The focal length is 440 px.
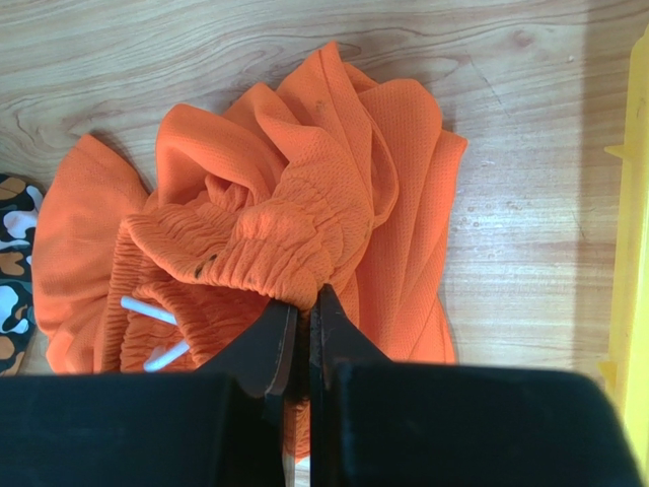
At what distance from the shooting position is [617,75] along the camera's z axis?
0.216m

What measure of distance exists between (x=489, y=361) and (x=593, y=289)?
75mm

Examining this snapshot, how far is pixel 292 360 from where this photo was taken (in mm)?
86

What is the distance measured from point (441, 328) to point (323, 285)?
6.44 inches

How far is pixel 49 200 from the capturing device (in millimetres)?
291

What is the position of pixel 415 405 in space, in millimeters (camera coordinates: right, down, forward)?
(7, 12, 33)

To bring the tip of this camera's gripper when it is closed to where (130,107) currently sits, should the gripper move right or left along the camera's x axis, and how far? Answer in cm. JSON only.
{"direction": "left", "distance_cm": 11.9}

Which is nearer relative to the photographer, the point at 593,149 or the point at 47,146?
the point at 593,149

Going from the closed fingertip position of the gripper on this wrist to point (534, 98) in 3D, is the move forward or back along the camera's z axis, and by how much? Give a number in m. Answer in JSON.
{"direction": "forward", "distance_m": 0.078}

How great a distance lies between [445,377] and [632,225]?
19.5 centimetres

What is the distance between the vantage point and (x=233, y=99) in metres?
0.261

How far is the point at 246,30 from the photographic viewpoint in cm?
24.5

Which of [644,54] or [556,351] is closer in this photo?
[644,54]

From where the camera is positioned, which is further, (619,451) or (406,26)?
(406,26)

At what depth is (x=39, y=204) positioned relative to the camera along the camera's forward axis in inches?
12.15

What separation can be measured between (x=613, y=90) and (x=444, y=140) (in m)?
0.087

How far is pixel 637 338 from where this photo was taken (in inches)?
7.75

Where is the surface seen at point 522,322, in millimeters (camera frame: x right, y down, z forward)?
(120, 48, 272)

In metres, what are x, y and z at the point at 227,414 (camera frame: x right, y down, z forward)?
(-0.008, 0.014, 0.037)

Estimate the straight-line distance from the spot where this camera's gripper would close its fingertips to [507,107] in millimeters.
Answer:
158

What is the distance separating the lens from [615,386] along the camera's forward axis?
237 mm

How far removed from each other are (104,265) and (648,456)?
0.380 meters

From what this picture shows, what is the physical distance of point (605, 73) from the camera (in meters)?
0.217

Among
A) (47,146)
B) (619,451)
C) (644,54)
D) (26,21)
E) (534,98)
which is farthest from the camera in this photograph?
(47,146)

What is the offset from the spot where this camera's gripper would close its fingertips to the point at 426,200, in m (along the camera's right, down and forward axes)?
(0.057, -0.037, 0.065)

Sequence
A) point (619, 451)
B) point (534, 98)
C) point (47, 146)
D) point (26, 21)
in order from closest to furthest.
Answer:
point (619, 451), point (534, 98), point (26, 21), point (47, 146)

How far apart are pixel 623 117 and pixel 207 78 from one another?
22.5 cm
